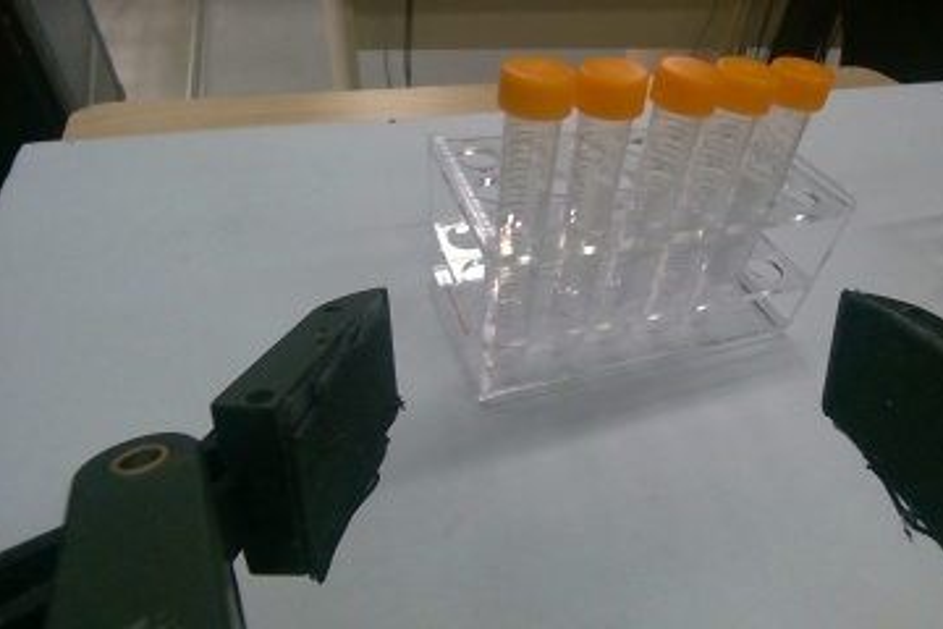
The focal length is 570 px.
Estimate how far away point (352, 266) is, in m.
0.272
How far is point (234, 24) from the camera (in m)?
2.483
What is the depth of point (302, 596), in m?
0.162
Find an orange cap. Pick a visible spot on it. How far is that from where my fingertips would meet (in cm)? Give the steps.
Where the fingertips would meet: pixel (603, 324), depth ≈ 11.2 cm
Orange cap: pixel (535, 77), depth ≈ 14.9 cm
Forward = object depth - fingertip depth = 14.9 - 11.2 = 3.7 cm
Right of the fingertips ≈ -1.4 cm
Down from the fingertips ≈ -6.4 cm
Distance = √(forward² + right² + down²) = √(3.7² + (-1.4)² + (-6.4)²) = 7.5 cm
